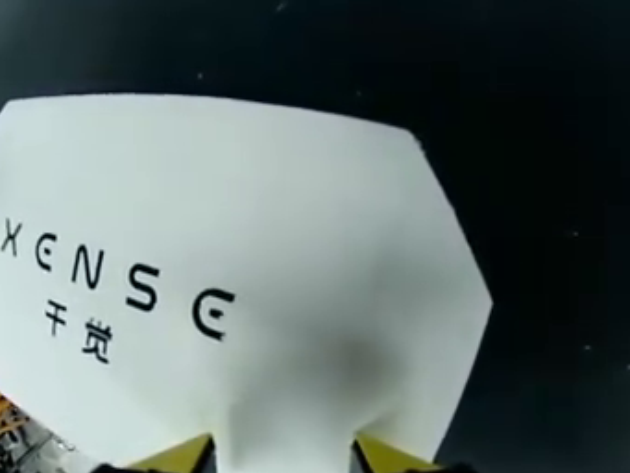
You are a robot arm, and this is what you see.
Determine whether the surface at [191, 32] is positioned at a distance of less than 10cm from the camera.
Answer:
no
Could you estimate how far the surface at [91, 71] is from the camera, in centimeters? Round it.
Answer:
Somewhere near 17cm.
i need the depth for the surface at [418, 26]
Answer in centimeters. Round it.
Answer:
Looks like 13cm.
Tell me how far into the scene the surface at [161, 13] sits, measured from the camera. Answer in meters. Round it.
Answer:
Estimated at 0.15m.
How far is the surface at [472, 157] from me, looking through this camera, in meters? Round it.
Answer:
Its depth is about 0.13m.
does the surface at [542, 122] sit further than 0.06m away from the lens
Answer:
yes
